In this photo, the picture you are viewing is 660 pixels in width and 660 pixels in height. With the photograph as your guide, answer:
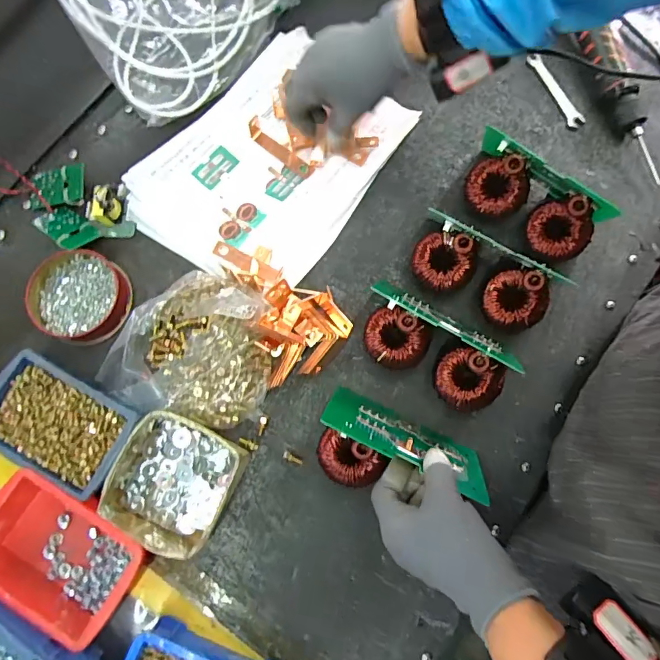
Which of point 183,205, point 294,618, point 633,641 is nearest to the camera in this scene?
point 633,641

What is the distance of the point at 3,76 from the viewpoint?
614 millimetres

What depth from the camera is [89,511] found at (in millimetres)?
416

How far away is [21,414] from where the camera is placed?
442 mm

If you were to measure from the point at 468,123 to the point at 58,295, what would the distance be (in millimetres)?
533

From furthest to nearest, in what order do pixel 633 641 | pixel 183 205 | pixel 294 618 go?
pixel 183 205 → pixel 294 618 → pixel 633 641

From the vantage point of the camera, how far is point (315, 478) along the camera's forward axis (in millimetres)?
464

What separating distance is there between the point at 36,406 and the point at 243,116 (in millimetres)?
405

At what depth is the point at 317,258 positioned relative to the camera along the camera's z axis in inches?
20.54

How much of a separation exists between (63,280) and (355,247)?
33.3 centimetres

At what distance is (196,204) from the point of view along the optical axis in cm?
52.8

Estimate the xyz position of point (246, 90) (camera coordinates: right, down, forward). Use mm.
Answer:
(-106, -303, 563)

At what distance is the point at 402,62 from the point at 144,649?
568 millimetres

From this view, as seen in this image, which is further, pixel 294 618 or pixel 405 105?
pixel 405 105

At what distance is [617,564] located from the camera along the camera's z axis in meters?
0.288

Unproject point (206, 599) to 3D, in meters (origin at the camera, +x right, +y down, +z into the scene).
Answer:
(-0.123, 0.269, 0.443)

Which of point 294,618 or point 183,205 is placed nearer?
point 294,618

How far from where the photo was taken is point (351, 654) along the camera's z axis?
0.430 metres

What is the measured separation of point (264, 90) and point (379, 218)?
0.738 ft

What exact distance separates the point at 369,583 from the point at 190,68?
0.637m

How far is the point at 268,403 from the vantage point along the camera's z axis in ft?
1.610

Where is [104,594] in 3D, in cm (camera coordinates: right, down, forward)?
(-21.5, 25.3, 42.4)
